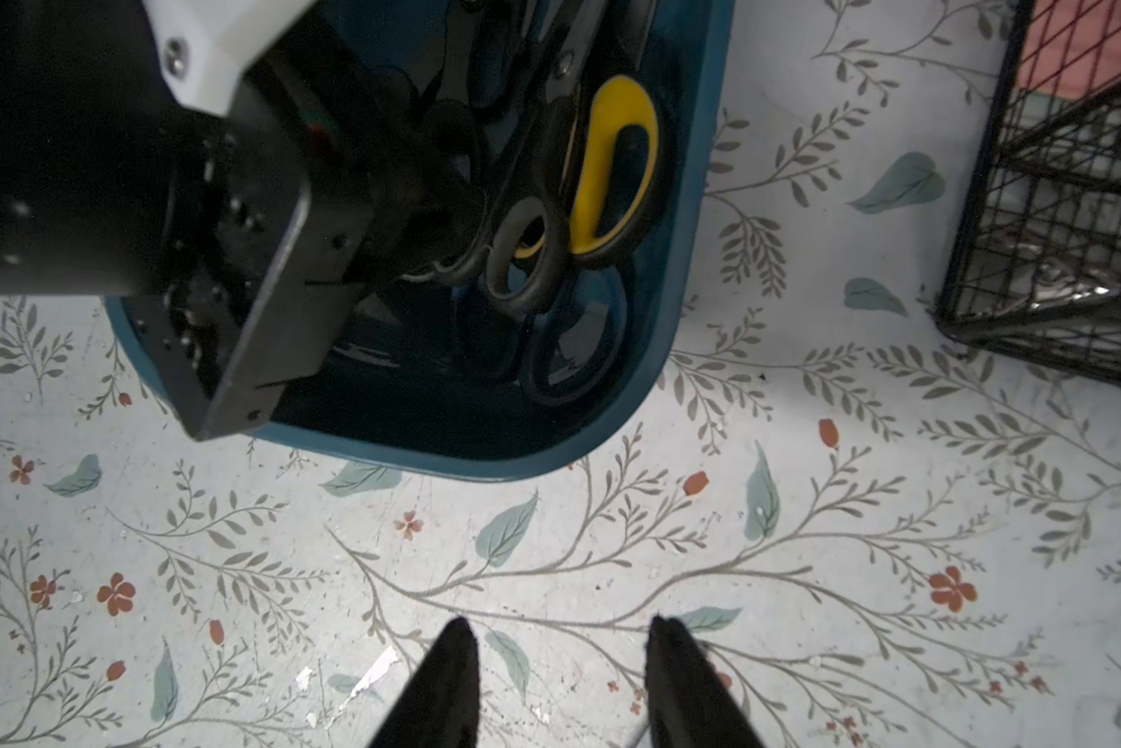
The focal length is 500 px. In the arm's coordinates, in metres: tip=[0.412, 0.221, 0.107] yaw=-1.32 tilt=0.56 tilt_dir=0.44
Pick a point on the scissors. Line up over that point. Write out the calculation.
Scissors: pixel (623, 107)
Spot straight below the gripper: (602, 524)
Offset right in the image ~ 0.009 m
Offset up in the image ~ 0.127 m
Image right, in the arm's axes = (cos(yaw), sin(yaw)) = (cos(-1.32), sin(-1.32)) = (0.248, -0.969)
Image up, in the arm's axes = (-sin(yaw), cos(yaw)) = (0.969, 0.248)
Move = offset right * image right + offset up * image up = 0.009 * (0.248, -0.969) + 0.127 * (0.969, 0.248) = (0.125, 0.023) m
Target = tip + move = (0.412, 0.221) + (0.125, 0.023) = (0.537, 0.244) m
Length of the move = sqrt(0.125**2 + 0.023**2) = 0.127 m
Lined up before moving (within 0.02 m)? 0.127 >= 0.02, so no
